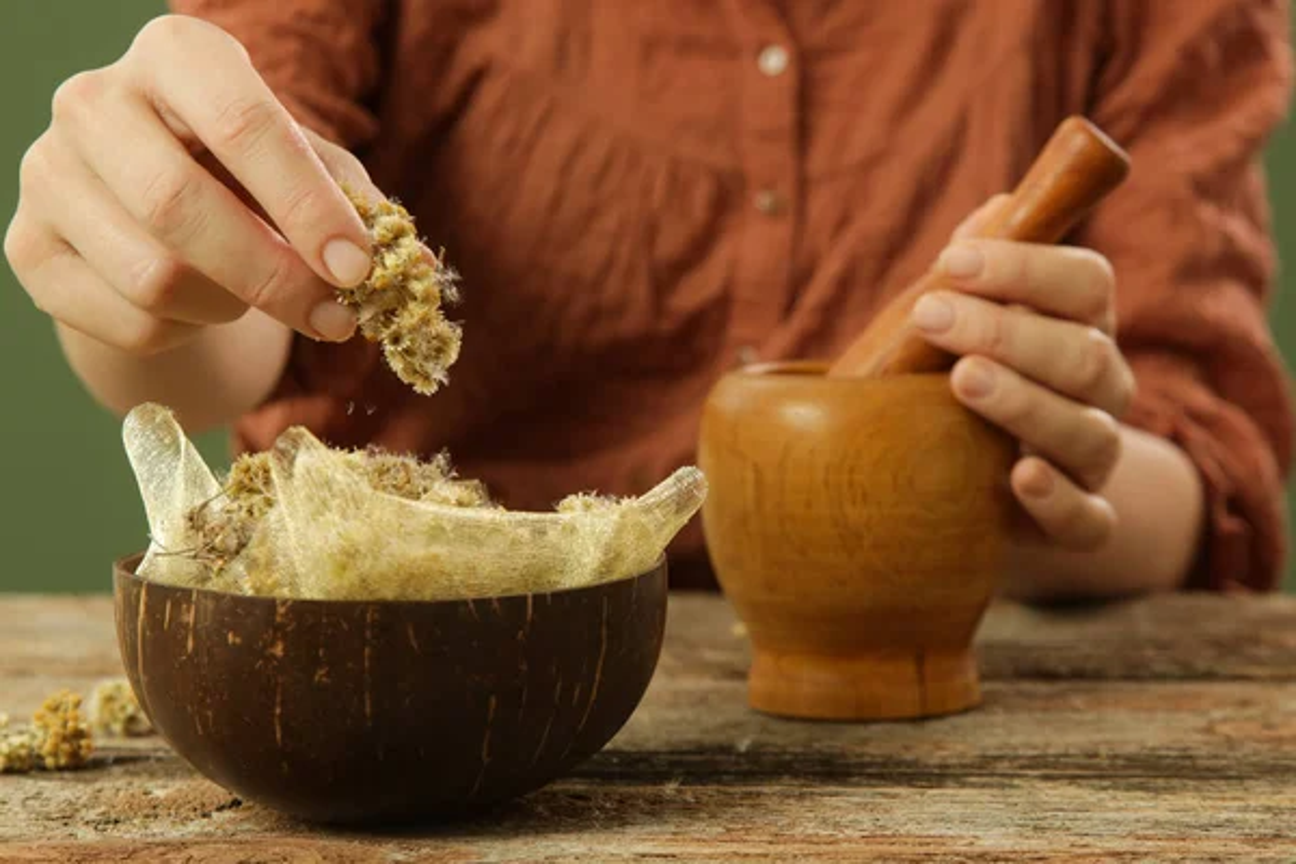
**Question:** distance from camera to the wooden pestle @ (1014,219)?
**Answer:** 31.0 in

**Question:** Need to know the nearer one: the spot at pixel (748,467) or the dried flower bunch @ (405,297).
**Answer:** The dried flower bunch @ (405,297)

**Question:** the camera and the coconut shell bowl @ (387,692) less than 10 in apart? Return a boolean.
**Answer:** False

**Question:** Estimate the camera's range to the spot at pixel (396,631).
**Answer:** 22.8 in

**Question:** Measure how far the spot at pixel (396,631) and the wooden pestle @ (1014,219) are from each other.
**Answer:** 11.7 in

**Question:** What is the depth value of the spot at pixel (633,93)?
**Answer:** 40.6 in

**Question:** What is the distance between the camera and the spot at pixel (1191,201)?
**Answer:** 40.4 in

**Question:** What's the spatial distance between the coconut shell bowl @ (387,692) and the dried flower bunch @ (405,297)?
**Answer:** 4.4 in

